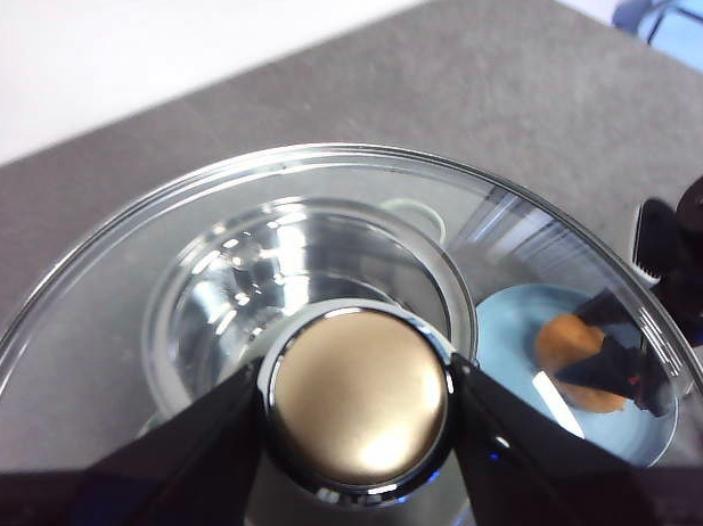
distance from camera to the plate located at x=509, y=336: 53.0 centimeters
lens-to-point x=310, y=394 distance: 10.3 centimeters
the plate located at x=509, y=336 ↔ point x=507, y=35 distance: 60.2 centimeters
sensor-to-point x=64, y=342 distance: 53.2 centimeters
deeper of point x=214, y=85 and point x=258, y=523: point x=214, y=85
